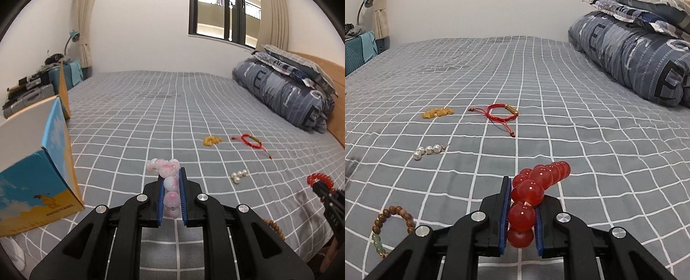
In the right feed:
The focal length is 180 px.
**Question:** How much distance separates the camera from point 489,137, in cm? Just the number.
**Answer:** 26.8

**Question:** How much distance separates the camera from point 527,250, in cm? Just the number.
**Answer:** 13.4

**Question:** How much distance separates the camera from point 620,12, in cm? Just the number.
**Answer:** 54.3

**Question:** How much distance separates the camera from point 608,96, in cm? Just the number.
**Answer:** 45.2

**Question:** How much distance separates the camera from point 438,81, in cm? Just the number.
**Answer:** 51.4

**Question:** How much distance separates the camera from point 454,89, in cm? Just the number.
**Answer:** 44.2

